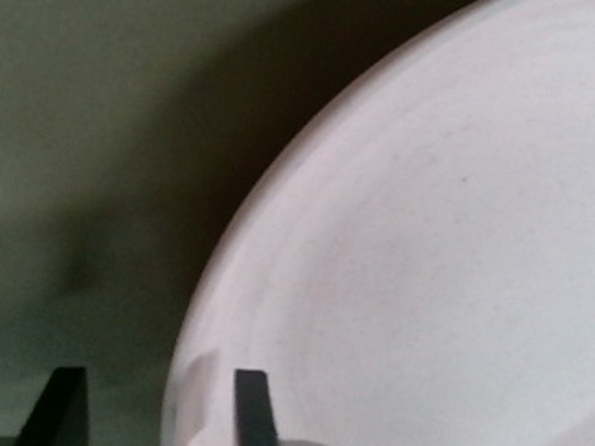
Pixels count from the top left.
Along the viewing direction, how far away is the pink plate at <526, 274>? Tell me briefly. Roughly 19.4cm.
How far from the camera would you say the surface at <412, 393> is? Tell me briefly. I'd estimate 20.2cm.
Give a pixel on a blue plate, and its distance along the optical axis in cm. No blue plate in view, so I can't say.
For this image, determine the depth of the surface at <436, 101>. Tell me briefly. Depth: 15.7cm.
